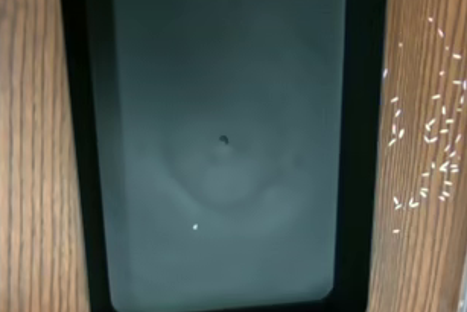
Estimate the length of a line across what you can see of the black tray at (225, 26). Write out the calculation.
Real size ≈ 20.6 cm
Edge pixels: (76, 146), (376, 146)
Size in the image = 376 - 76 = 300 px
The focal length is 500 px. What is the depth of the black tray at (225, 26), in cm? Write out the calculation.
Distance = focal length · real size / size in the image = 500 · 20.6 / 300 = 34.3 cm
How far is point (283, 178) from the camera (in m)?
0.349
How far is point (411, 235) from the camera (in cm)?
37.8
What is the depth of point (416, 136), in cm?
35.7
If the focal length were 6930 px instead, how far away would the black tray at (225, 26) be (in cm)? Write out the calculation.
Distance = focal length · real size / size in the image = 6930 · 20.6 / 300 = 475.9 cm
